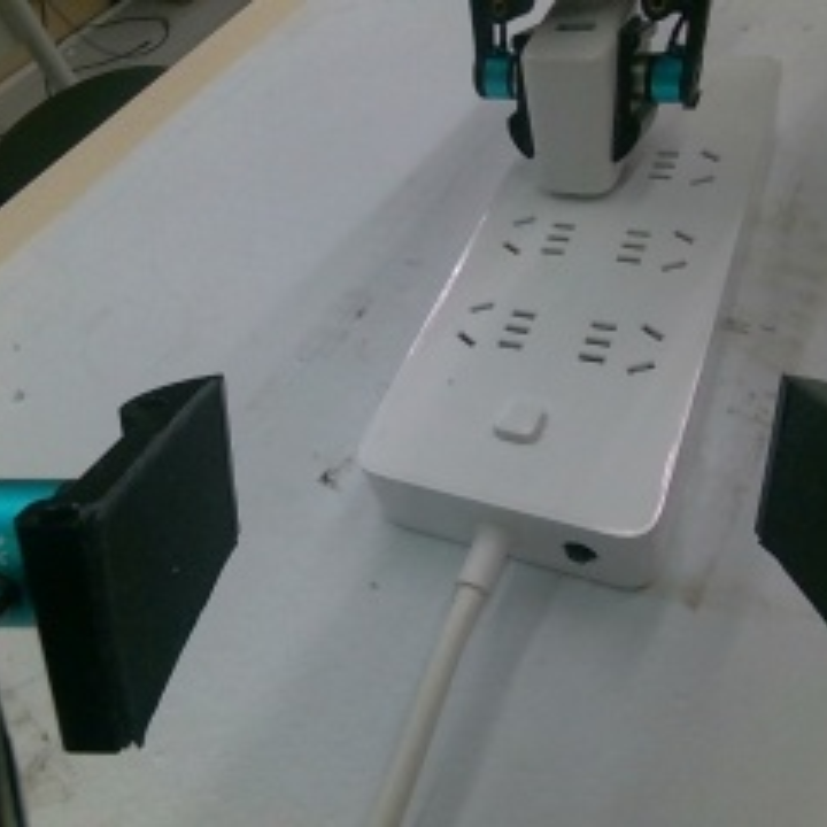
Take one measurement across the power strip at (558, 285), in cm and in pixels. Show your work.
Physical size: about 8.3 cm
Edge pixels: (464, 259), (710, 328)
Apparent size = sqrt((710 - 464)^2 + (328 - 259)^2) = 255 px
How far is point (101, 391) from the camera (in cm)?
30.2
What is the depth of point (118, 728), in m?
0.073
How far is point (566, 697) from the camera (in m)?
0.191
